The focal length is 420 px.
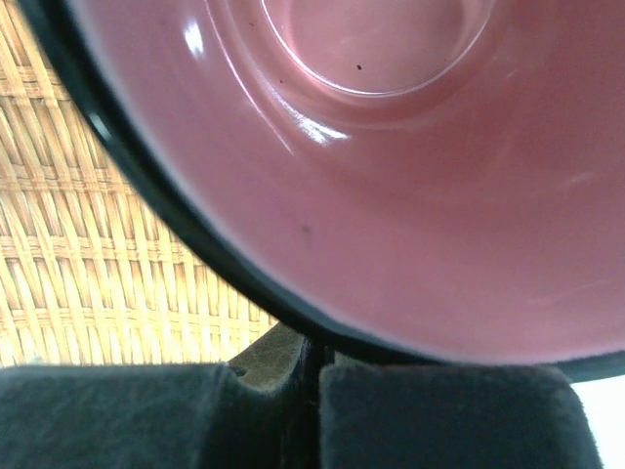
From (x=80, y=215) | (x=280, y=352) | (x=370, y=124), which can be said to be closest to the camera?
(x=280, y=352)

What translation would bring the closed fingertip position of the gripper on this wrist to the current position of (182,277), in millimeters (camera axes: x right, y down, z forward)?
(-54, -4, 9)

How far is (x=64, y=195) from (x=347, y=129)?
0.305 ft

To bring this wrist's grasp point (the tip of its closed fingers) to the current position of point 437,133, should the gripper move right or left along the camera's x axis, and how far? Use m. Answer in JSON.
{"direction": "right", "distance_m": 0.030}

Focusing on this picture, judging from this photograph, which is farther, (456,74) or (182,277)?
(182,277)

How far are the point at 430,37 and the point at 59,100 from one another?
10.7 centimetres

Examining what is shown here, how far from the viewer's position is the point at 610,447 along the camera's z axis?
0.880ft

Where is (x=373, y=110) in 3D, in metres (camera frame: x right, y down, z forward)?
(0.019, -0.037, 0.127)

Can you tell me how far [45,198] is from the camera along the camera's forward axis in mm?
142

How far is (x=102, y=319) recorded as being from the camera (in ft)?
0.551

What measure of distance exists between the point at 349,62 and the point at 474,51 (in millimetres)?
38

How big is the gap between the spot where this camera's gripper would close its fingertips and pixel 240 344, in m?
0.048

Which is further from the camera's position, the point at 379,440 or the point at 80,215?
the point at 80,215

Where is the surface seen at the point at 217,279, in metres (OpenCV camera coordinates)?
(-0.034, 0.017, 0.158)

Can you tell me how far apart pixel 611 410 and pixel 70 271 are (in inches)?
11.94

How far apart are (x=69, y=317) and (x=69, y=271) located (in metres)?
0.021

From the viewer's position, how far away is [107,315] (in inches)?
6.58

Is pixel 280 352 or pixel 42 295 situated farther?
pixel 42 295

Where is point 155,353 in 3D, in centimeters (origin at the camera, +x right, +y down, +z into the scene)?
(-6.2, 4.8, 17.4)

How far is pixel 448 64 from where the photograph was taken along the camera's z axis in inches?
4.94

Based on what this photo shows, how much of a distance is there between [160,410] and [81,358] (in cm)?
16.7

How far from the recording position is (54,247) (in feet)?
0.501

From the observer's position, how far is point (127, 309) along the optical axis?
166 millimetres

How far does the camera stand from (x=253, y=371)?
0.237 feet

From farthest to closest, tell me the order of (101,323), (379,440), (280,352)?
(101,323) > (280,352) > (379,440)

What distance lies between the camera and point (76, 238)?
15.1 centimetres

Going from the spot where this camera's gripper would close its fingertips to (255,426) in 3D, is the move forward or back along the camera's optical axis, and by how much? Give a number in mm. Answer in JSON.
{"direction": "back", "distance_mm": 104}
